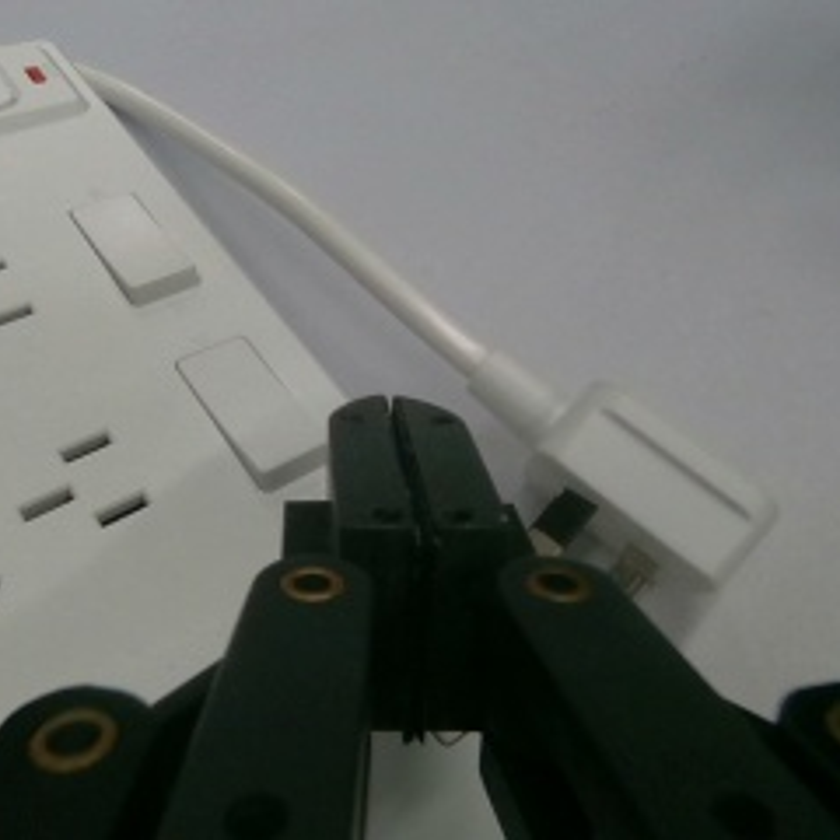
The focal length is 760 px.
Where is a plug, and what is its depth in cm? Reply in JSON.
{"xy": [684, 516], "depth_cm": 11.5}
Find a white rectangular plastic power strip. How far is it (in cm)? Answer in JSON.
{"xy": [29, 393], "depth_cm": 12.3}
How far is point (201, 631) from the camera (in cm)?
10.4
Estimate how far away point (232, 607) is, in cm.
10.7
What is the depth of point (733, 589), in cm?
14.5
